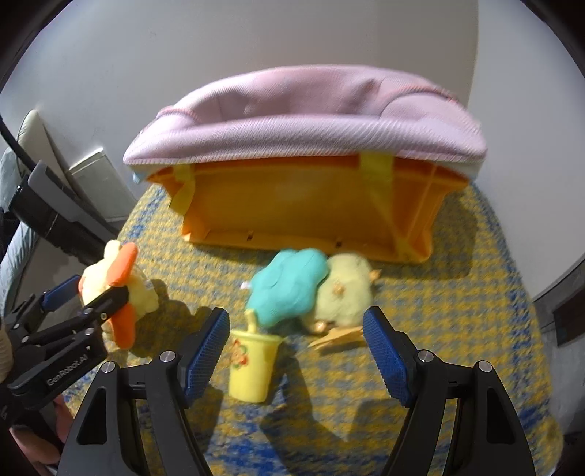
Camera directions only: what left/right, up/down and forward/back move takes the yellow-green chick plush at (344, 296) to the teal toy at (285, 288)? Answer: 0.045 m to the left, 0.007 m up, 0.001 m forward
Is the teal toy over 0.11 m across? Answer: no
